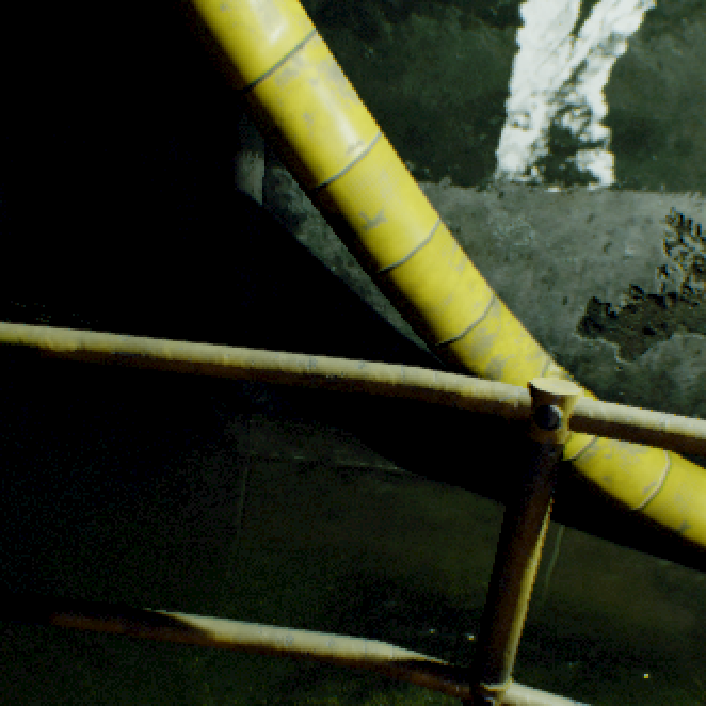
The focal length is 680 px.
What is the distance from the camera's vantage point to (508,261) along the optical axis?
4.07 meters

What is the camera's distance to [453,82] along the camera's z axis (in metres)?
3.80

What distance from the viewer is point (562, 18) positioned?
3.60m

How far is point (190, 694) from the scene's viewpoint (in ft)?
10.1

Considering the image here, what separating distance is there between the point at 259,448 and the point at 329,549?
860 millimetres

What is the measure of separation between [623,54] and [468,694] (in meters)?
3.45

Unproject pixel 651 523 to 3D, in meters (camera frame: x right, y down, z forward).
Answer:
(1.60, 0.94, 3.75)

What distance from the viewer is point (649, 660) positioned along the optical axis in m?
3.44

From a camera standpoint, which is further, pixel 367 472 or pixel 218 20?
pixel 367 472

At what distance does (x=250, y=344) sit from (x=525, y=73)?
7.13ft

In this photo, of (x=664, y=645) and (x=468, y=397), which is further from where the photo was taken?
(x=664, y=645)

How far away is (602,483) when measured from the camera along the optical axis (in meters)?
3.67

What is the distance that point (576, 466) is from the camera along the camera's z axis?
365 cm

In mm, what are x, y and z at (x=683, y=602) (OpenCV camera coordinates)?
(1777, 1368, 3735)

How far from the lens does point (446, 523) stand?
4142 millimetres

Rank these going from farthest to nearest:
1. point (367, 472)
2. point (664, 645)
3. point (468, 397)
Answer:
point (367, 472)
point (664, 645)
point (468, 397)

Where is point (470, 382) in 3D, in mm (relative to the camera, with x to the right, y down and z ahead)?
(159, 46, 960)

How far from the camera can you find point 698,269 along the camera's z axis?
3848mm

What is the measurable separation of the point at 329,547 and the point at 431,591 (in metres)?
0.64

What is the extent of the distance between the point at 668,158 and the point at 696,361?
1.12 m

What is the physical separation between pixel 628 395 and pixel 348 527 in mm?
1833

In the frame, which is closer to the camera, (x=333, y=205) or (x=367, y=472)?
(x=333, y=205)

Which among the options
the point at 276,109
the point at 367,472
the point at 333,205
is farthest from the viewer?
the point at 367,472
